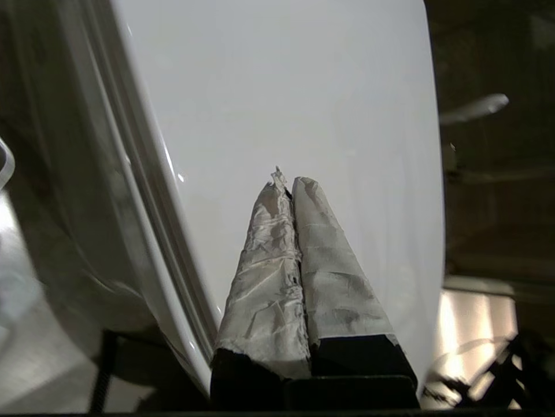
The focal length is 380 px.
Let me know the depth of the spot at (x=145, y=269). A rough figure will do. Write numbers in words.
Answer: Twenty-nine centimetres.
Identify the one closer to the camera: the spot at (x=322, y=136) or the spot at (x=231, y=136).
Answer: The spot at (x=231, y=136).
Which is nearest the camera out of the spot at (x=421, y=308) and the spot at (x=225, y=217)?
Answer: The spot at (x=225, y=217).
